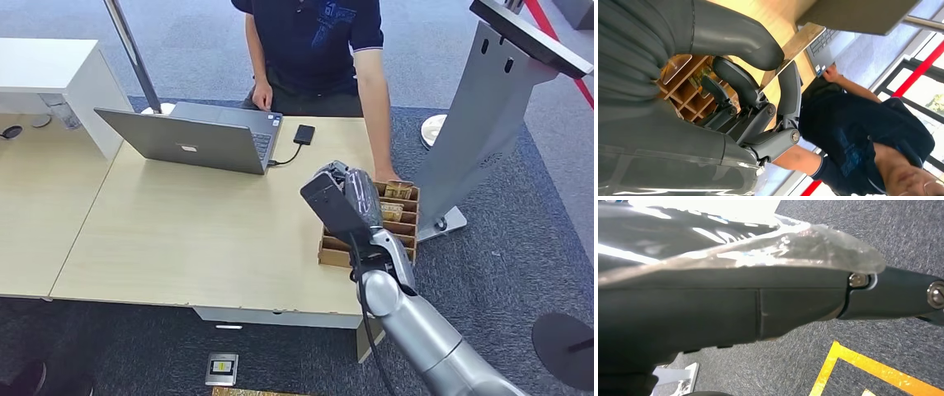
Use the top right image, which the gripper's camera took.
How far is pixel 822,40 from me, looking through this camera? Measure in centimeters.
Approximately 71.5 cm.
